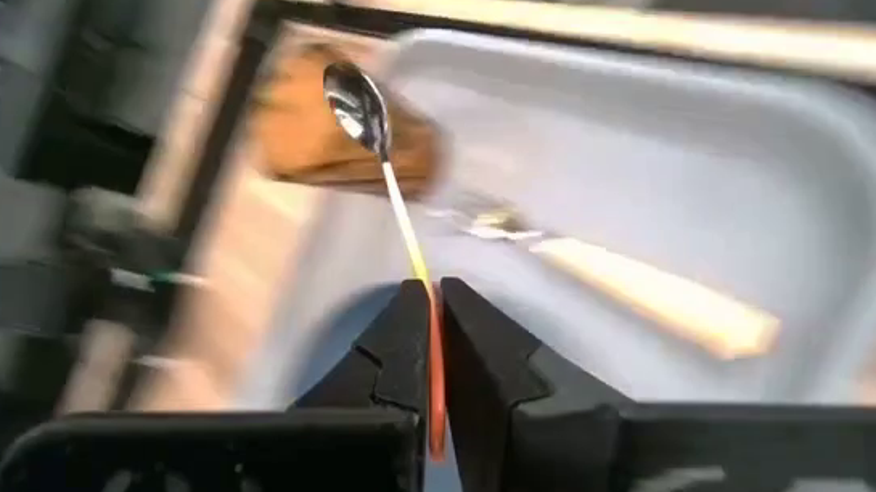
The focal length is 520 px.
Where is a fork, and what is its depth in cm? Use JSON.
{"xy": [704, 315], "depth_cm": 24.6}
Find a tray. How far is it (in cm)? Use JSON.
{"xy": [701, 164], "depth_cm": 26.8}
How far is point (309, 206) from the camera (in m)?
0.451
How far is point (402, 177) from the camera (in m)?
0.373
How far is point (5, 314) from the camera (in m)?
0.505
